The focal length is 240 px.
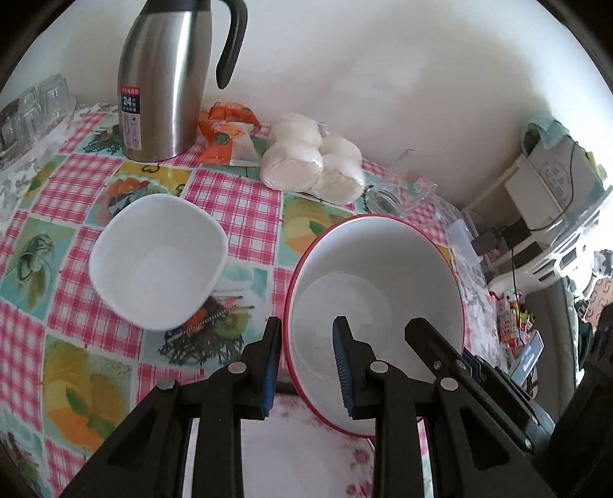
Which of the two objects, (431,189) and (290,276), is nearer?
(290,276)

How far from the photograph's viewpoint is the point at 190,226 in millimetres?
191

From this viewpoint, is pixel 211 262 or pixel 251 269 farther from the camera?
pixel 251 269

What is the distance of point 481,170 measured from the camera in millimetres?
495

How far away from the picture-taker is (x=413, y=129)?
1.404 feet

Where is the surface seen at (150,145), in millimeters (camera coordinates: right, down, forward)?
(-209, -159, 238)

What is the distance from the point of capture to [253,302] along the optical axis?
0.764 feet

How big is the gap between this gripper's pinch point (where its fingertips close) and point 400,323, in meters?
0.074

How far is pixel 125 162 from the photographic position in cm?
24.0

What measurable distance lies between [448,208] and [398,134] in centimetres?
24.6

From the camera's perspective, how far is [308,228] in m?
0.303

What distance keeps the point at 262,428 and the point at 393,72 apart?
22.22 inches

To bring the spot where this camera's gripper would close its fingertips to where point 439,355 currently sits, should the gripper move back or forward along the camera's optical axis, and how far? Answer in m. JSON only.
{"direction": "back", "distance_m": 0.024}

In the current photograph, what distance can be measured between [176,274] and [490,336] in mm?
582

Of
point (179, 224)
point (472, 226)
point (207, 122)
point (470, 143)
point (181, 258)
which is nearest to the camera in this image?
point (179, 224)

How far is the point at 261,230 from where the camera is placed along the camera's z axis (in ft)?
0.902

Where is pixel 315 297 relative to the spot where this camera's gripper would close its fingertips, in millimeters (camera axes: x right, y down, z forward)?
(7, -13, 20)

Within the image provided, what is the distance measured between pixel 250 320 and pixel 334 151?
248mm

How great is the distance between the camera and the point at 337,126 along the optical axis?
0.437 metres

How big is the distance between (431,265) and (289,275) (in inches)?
6.38

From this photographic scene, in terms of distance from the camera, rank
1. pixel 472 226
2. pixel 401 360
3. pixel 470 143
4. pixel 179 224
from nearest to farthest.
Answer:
1. pixel 401 360
2. pixel 179 224
3. pixel 470 143
4. pixel 472 226

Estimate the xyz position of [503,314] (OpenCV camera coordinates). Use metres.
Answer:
(0.503, 0.130, 0.429)

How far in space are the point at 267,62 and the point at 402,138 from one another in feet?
1.096

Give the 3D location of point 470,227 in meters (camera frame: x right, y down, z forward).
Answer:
(0.489, -0.105, 0.567)

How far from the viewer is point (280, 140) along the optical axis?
0.887ft

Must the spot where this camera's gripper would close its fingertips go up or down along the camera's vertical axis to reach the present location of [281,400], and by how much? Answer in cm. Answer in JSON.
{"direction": "down", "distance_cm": 6.5}

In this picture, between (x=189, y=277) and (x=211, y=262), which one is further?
(x=189, y=277)
